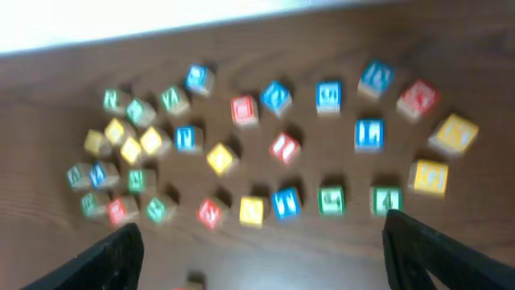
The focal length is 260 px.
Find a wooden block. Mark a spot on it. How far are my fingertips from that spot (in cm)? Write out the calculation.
Where the fingertips would meet: at (254, 239), depth ≈ 9.5 cm
Wooden block: at (77, 174), depth ≈ 43.3 cm
Ahead = object depth - fingertip depth = 43.3 - 9.5 = 33.8 cm
Right of the fingertips ≈ -29.6 cm
Down from the fingertips ≈ 1.6 cm
Total distance = √(ahead² + right² + down²) = √(33.8² + (-29.6)² + 1.6²) = 45.0 cm
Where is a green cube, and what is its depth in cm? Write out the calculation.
Pixel: (331, 200)
Edges: (331, 187), (331, 214)
Size in pixels = 214 - 187 = 27 px
Real size ≈ 3.3 cm
Depth = focal length × real size / size in pixels = 260 × 3.3 / 27 = 31.8 cm
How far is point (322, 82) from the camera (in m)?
0.37
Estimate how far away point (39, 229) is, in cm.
48.3
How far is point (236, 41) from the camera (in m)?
0.41
